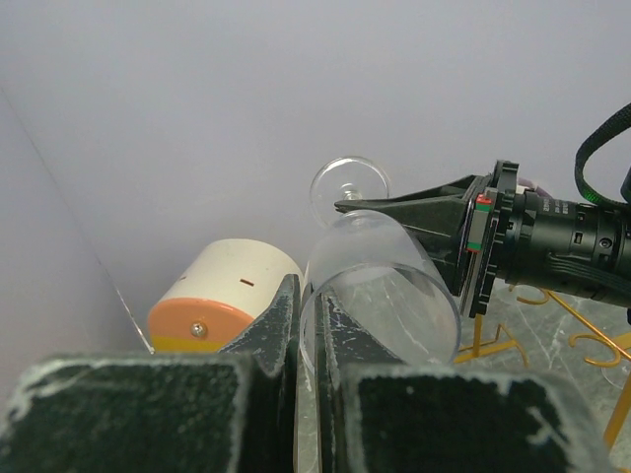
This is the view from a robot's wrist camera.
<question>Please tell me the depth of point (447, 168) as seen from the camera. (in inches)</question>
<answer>30.6 in.</answer>
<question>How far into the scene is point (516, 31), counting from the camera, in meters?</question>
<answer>It's roughly 0.655 m from the lens.</answer>
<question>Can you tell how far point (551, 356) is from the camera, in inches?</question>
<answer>26.7 in or so.</answer>
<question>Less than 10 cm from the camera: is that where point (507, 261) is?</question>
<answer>No</answer>
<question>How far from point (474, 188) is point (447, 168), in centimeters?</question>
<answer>Approximately 56.1 cm.</answer>
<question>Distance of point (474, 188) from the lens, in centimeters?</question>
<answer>Looks like 25.1 cm.</answer>
